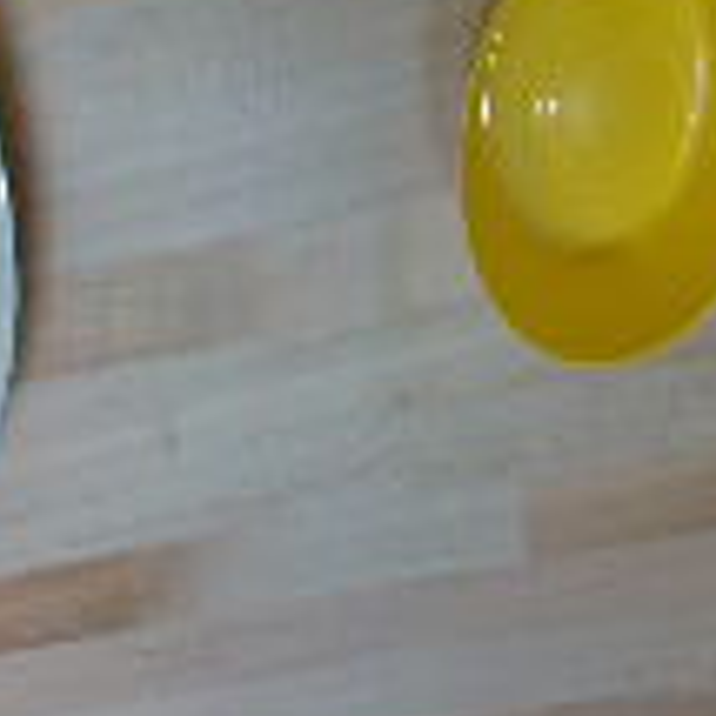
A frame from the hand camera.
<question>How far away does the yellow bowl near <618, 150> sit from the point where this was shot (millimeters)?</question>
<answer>323 millimeters.</answer>
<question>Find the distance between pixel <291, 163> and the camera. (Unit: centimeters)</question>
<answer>32.4 centimeters.</answer>
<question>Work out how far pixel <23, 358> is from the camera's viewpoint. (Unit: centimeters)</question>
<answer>34.7 centimeters.</answer>
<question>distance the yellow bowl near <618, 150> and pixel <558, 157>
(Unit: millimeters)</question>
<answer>23 millimeters.</answer>
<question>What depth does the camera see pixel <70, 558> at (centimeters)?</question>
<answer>37.3 centimeters.</answer>
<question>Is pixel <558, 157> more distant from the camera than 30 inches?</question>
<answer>No.</answer>
